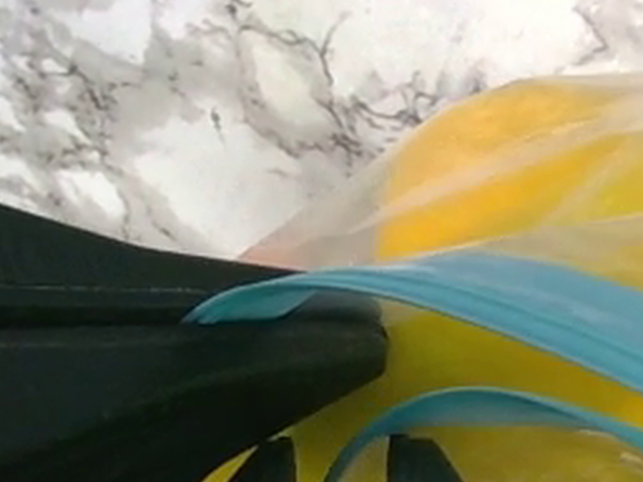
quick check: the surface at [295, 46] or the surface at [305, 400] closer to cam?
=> The surface at [305, 400]
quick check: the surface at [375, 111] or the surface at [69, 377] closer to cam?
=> The surface at [69, 377]
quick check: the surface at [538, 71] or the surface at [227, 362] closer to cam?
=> The surface at [227, 362]
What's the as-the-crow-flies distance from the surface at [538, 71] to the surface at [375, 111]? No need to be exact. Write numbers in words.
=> Seven centimetres
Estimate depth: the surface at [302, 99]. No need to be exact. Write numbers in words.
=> Forty centimetres
